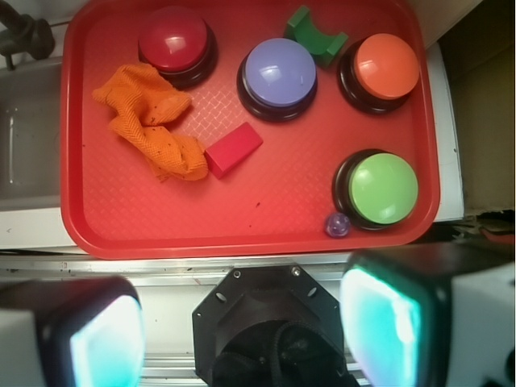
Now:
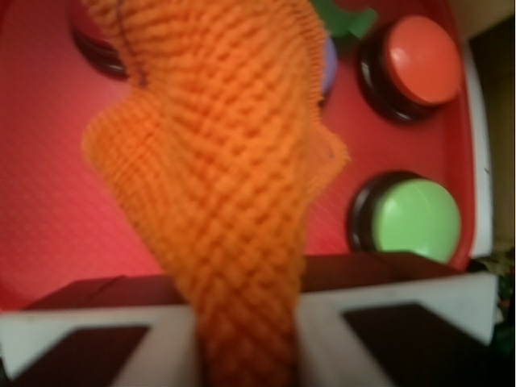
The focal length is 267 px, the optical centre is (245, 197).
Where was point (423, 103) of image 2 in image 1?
[388, 98]
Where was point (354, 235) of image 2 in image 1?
[337, 197]
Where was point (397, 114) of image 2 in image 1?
[371, 108]
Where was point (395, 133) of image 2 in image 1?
[370, 122]
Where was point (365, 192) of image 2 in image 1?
[344, 165]
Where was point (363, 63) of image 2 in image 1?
[341, 72]
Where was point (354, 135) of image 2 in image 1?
[336, 125]
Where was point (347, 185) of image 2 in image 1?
[332, 161]
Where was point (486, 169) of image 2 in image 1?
[455, 149]
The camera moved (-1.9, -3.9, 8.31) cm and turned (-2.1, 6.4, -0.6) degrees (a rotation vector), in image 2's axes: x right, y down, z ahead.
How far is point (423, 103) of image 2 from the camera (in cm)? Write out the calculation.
Match in image 1: (388, 98)
Lens distortion: too large to triangulate
Depth ≈ 19.1 cm
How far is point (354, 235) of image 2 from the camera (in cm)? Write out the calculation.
Match in image 1: (337, 197)
Lens distortion: small
Corrected for the turn = (337, 197) rotated by (2.1, -6.4, 0.6) degrees = (305, 188)
Parallax in x = 305 − 354 = -49 px
Pixels from centre = 305 − 245 = 60 px
Depth = (focal length × move right − pixels from centre × move ahead) / parallax = (267 × (-1.9) − 60 × 8.31) / (-49) = (-507.3 − 498.6) / (-49) = -1005.9 / (-49) = 20.5 cm
